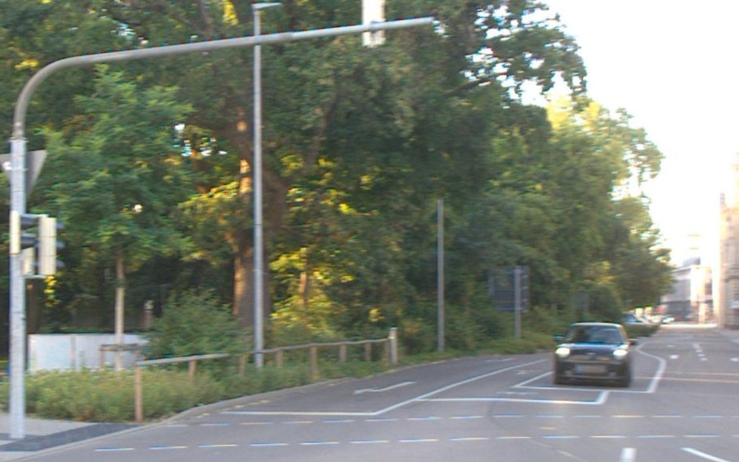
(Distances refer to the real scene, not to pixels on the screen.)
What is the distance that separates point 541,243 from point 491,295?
4.34 m

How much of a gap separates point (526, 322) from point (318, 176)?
31.4 meters

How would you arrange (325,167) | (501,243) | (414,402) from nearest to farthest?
(414,402), (325,167), (501,243)

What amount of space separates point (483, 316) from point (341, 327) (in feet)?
61.6

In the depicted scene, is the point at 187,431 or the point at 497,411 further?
the point at 497,411

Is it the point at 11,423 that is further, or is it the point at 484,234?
the point at 484,234

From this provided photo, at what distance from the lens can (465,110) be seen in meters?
43.0

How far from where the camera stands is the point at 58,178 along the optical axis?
24314 mm

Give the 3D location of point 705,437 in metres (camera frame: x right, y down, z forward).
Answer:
(4.69, 2.77, 18.73)

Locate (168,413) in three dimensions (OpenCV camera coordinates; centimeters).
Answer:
(-339, 294, 2173)

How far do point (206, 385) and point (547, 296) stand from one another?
50.6 metres

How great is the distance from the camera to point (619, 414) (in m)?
22.9

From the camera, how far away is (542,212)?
2572 inches

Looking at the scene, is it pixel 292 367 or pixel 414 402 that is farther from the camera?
pixel 292 367

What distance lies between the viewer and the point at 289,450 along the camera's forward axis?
1702 cm

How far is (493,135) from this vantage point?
3960cm

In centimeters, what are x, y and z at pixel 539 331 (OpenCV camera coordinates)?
(877, 497, 6856)

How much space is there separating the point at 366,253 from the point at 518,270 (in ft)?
81.7

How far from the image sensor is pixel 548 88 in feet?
117

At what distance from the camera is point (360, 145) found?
1475 inches

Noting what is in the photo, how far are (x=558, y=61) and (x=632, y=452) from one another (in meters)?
19.7

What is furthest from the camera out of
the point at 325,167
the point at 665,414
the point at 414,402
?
the point at 325,167

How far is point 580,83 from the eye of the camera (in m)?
37.2
